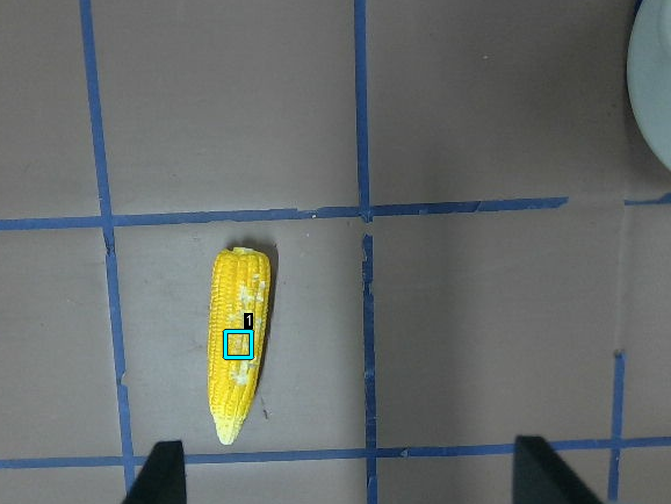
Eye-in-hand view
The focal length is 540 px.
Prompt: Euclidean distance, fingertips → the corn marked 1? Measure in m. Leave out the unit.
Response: 0.320

